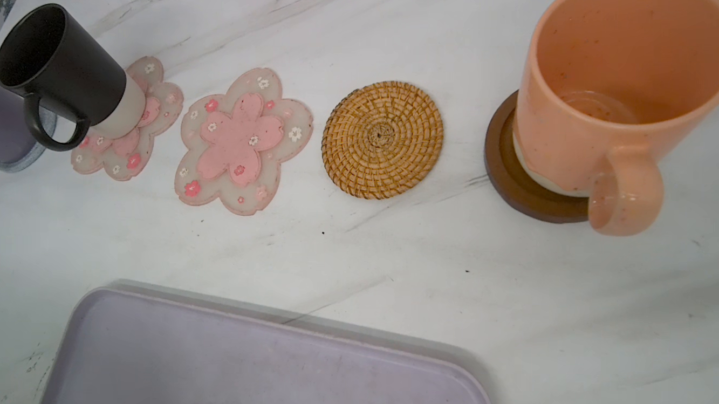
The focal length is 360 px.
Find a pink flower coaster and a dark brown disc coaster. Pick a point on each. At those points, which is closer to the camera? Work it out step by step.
Pink flower coaster: pixel (246, 128), depth ~ 36.6 cm
Dark brown disc coaster: pixel (559, 209), depth ~ 25.3 cm
Depths: 25.3 < 36.6
Closer to the camera: dark brown disc coaster
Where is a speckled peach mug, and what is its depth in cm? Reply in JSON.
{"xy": [637, 49], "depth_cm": 21.6}
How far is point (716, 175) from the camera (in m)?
0.241
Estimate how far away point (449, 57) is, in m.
0.324
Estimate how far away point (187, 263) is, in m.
0.341
